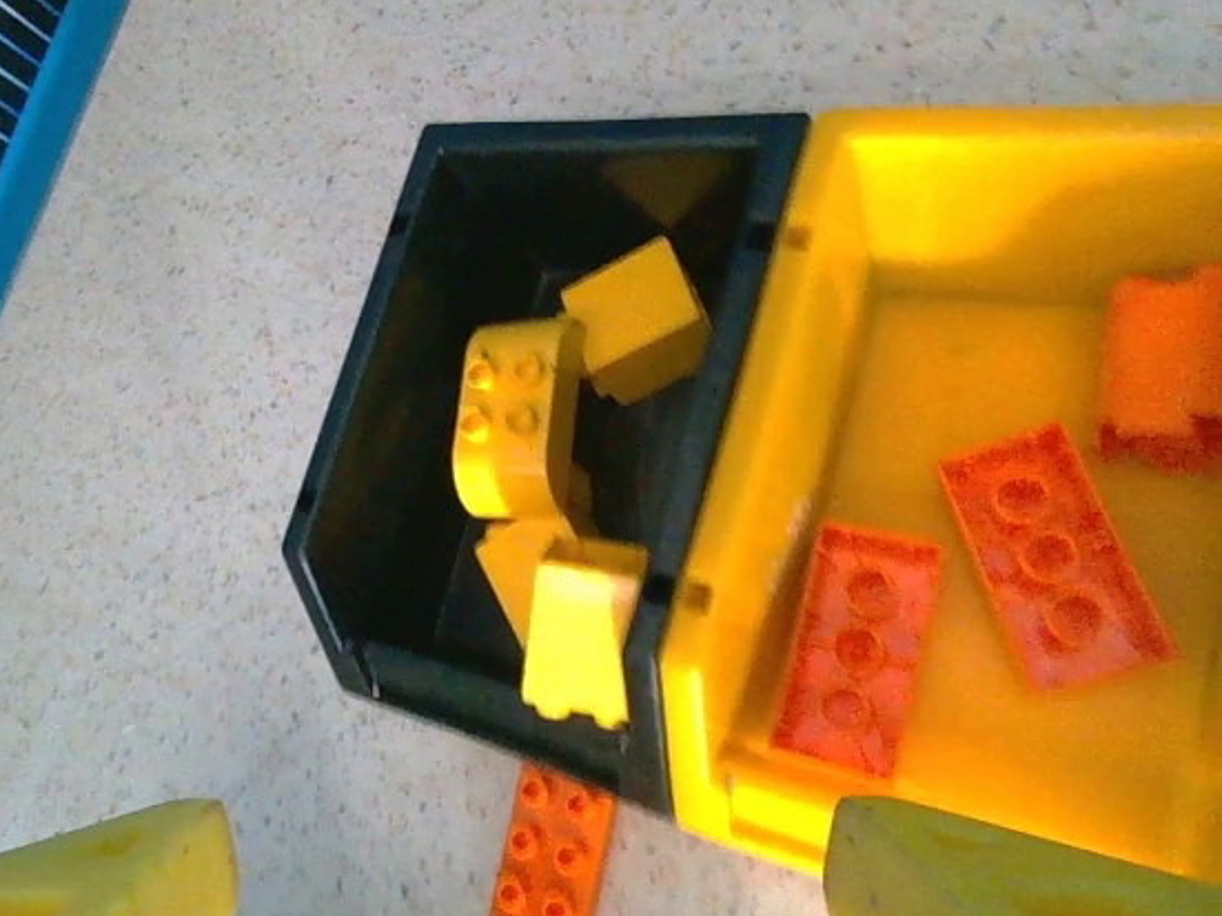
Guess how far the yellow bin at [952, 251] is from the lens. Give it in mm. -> approximately 232 millimetres
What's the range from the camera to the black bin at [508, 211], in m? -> approximately 0.29 metres
